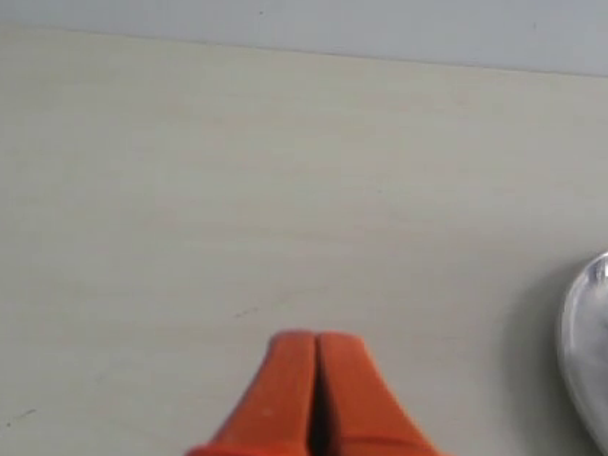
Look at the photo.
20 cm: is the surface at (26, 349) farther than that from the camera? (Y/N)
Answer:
Y
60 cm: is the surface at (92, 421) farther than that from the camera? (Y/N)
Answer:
N
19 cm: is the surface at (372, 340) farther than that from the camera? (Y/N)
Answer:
Y
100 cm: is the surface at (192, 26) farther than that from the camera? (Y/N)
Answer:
N
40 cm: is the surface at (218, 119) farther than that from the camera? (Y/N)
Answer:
Y
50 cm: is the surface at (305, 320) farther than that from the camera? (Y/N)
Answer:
N
